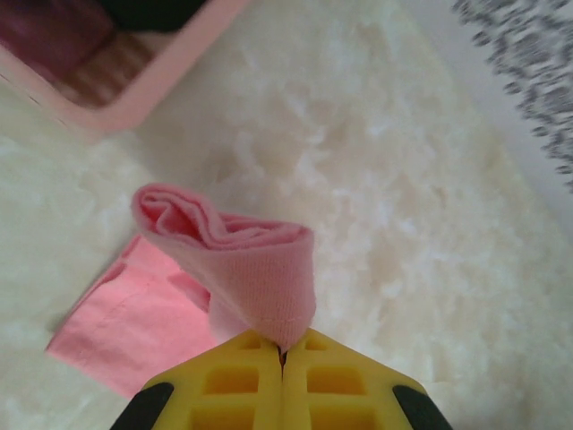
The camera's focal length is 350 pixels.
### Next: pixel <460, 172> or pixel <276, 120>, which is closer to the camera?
I'd say pixel <276, 120>.

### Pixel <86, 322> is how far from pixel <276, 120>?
It comes to 17.6 cm.

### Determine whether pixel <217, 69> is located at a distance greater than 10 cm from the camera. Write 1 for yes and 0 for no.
1

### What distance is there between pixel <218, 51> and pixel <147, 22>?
~5.4 cm

